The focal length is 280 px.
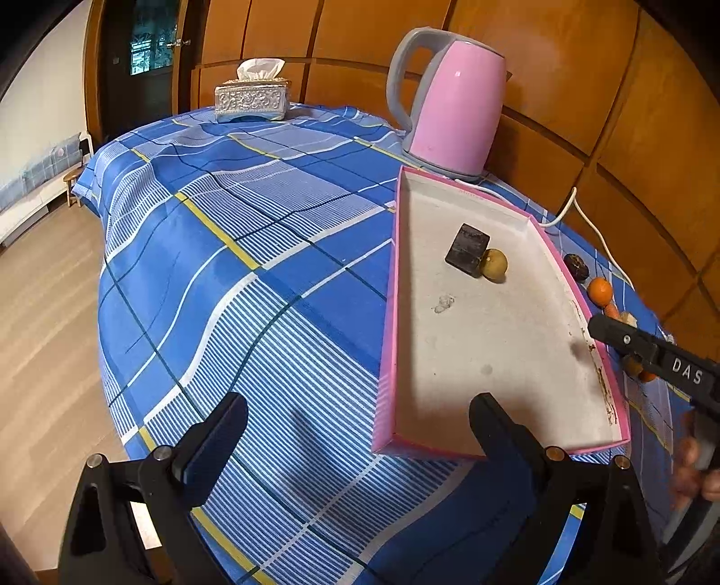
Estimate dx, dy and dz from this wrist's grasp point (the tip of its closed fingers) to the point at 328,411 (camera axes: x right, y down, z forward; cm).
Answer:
(-1.6, 1.8, 1.3)

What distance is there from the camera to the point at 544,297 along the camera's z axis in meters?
0.232

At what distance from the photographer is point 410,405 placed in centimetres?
13.7

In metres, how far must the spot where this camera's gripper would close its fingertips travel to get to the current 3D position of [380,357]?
0.030

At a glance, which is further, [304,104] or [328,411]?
[304,104]

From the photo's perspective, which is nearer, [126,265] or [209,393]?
[209,393]

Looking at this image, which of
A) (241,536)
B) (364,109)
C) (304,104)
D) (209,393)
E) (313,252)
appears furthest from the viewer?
(304,104)

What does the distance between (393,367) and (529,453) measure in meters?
0.066

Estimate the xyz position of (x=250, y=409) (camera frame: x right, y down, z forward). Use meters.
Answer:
(-0.066, 0.058, 0.152)

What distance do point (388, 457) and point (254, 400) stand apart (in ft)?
0.278

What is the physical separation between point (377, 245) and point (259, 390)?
14.4 centimetres

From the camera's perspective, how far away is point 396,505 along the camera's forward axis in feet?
0.417

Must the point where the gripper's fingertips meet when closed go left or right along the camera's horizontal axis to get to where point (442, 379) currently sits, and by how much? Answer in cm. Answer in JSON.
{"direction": "right", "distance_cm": 4.8}

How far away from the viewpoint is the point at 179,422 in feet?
0.504

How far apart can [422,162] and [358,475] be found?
421 millimetres

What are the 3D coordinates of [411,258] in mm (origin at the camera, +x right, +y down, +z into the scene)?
(43, -45, 218)

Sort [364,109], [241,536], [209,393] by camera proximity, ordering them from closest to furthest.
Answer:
[241,536], [209,393], [364,109]

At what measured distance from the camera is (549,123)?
0.346 metres

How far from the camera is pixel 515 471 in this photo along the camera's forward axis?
2.58 inches

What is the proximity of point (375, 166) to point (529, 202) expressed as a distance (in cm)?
31.6

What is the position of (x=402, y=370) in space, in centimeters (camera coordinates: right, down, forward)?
(2.4, 3.1, 15.0)

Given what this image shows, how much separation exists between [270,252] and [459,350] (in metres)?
0.149

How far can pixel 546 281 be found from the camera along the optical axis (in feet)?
0.813

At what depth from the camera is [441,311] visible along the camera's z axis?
0.186 m

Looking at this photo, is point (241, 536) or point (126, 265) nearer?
point (241, 536)

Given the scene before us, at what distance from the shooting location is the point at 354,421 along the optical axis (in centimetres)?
14.0

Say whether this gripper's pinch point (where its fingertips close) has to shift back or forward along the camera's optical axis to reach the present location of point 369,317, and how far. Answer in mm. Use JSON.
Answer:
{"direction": "forward", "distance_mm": 41}
